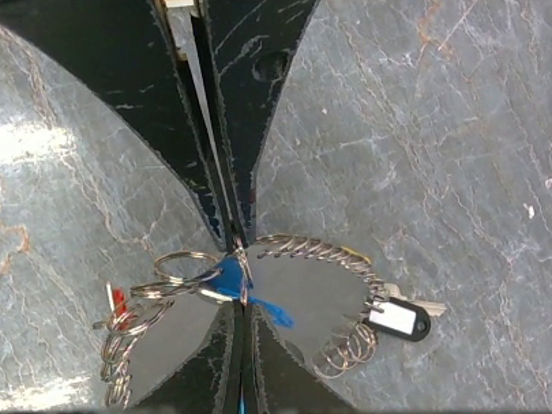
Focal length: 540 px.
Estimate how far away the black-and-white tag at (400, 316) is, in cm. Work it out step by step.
Physical size ≈ 2.1 cm
Opposite edges: (395, 335), (406, 301)
Size in pixels = √((406 − 395)² + (335 − 301)²) = 36 px
Depth = focal length × physical size ÷ size in pixels = 540 × 2.1 ÷ 36 = 31.5 cm
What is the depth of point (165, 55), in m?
0.093
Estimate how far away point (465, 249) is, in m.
0.336
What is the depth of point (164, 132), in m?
0.118
